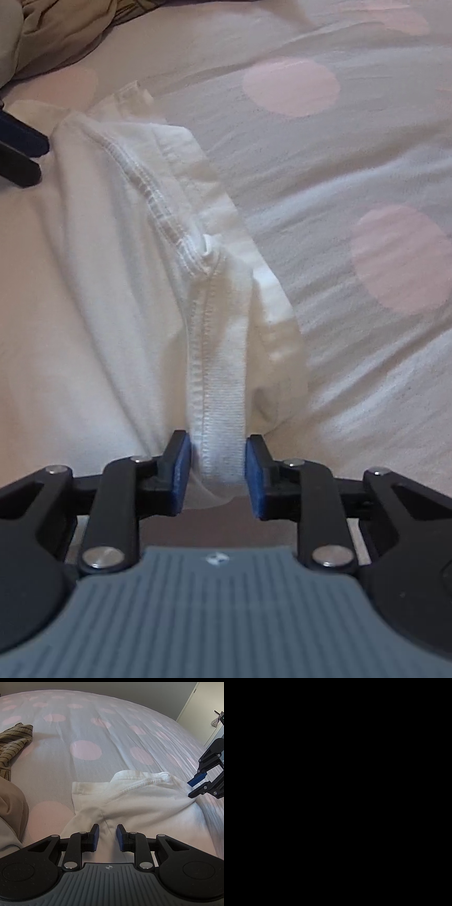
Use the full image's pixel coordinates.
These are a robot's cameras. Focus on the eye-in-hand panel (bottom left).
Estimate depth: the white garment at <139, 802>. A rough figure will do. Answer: Its depth is about 19 centimeters.
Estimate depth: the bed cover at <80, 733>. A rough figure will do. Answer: Its depth is about 30 centimeters.
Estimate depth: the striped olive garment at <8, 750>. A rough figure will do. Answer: Its depth is about 17 centimeters.
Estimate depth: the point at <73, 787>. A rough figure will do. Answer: Its depth is about 19 centimeters.
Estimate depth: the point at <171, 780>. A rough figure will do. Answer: Its depth is about 23 centimeters.
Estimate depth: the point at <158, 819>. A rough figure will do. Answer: Its depth is about 19 centimeters.
